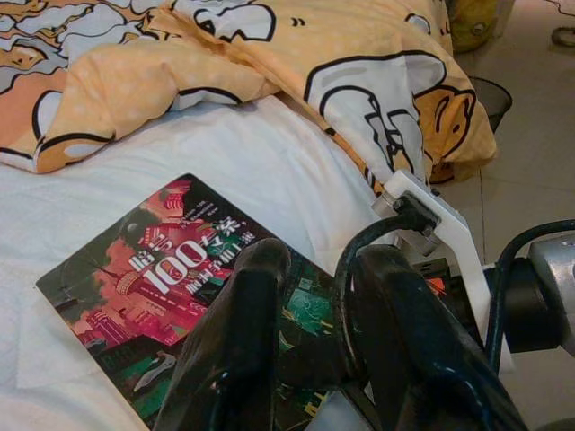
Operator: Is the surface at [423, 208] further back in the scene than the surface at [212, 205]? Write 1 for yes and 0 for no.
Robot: 0
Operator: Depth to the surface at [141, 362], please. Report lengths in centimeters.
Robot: 21.6
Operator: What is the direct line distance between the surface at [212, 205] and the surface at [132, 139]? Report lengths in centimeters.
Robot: 15.0
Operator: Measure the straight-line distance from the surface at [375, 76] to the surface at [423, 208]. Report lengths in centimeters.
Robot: 29.2
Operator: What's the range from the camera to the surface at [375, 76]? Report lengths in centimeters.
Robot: 42.4
